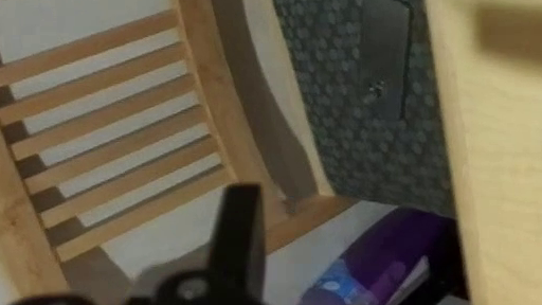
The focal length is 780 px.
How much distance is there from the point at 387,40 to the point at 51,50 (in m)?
0.409

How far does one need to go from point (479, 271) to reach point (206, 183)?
0.632 m

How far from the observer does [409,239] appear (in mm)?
1330

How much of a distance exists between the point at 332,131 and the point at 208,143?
18.0 centimetres

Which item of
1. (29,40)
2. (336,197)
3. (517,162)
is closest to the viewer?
(517,162)

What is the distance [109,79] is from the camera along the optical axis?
38.73 inches

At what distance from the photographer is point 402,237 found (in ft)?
4.385

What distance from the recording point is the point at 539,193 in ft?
1.413

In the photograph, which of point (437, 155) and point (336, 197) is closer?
point (437, 155)

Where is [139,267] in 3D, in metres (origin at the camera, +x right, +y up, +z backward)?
(-0.175, -0.154, -1.062)

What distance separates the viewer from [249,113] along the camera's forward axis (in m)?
1.107

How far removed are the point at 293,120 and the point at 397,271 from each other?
0.354 metres

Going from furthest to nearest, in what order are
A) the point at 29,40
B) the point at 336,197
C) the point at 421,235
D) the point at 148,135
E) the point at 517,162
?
the point at 421,235
the point at 336,197
the point at 148,135
the point at 29,40
the point at 517,162

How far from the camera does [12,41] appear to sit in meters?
0.934

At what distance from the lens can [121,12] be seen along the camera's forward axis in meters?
1.019

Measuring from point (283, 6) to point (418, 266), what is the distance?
611mm

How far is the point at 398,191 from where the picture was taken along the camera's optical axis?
0.956 m

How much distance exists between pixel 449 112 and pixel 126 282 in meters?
0.695

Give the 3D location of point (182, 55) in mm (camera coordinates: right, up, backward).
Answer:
(-115, 128, -1032)

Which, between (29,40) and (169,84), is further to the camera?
(169,84)

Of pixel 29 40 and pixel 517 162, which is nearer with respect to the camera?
pixel 517 162

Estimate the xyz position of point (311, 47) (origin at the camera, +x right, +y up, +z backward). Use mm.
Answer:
(52, 132, -970)

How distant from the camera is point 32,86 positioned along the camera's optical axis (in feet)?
3.115
